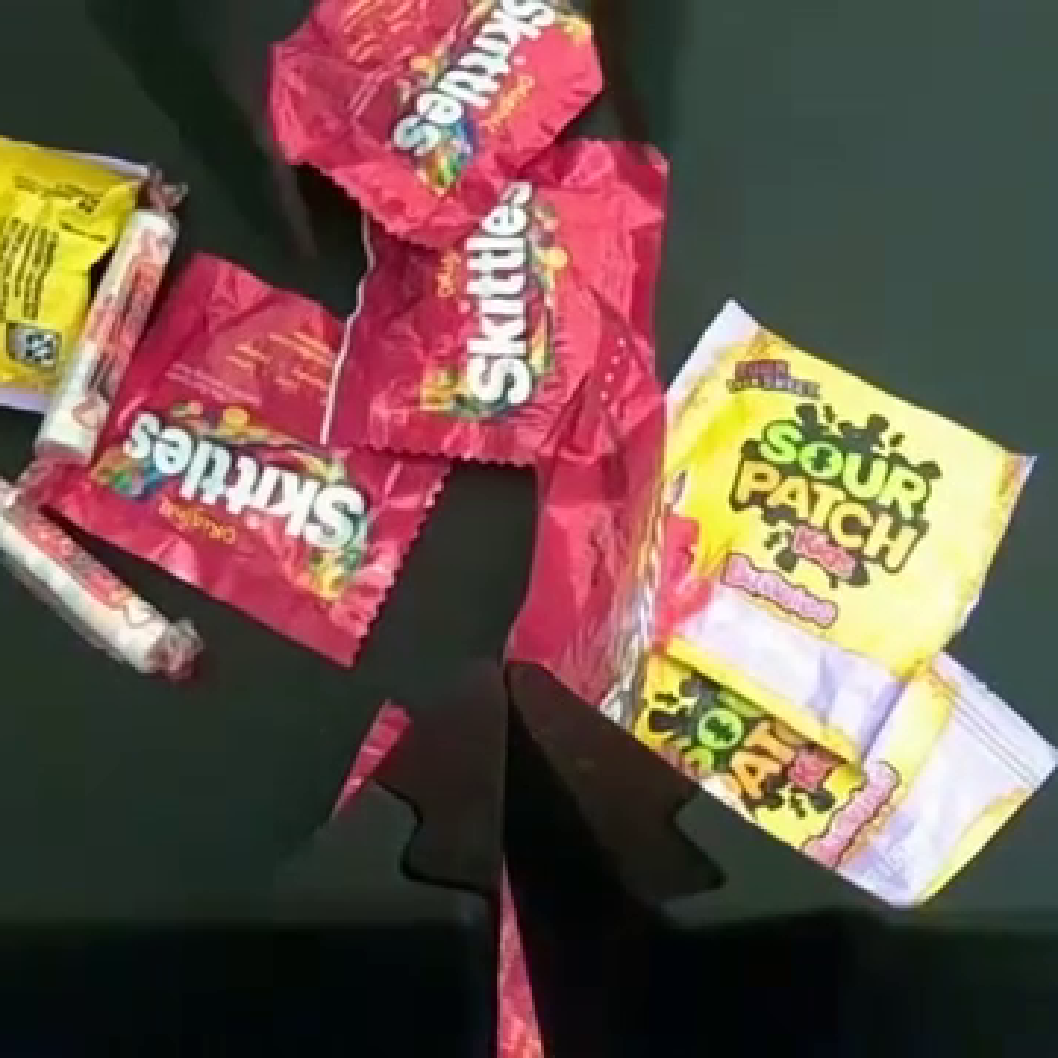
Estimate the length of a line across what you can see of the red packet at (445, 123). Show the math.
Real size: about 7.0 cm
Edge pixels: (274, 123), (568, 123)
Size in pixels = 568 - 274 = 294 px
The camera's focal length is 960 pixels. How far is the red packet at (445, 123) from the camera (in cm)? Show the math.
Distance = focal length * real size / size in pixels = 960 * 7.0 / 294 = 22.9 cm
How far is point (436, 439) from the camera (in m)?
0.210
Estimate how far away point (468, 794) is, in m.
0.072
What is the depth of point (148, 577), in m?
0.215
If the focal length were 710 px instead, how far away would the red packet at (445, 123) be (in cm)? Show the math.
Distance = focal length * real size / size in pixels = 710 * 7.0 / 294 = 16.9 cm
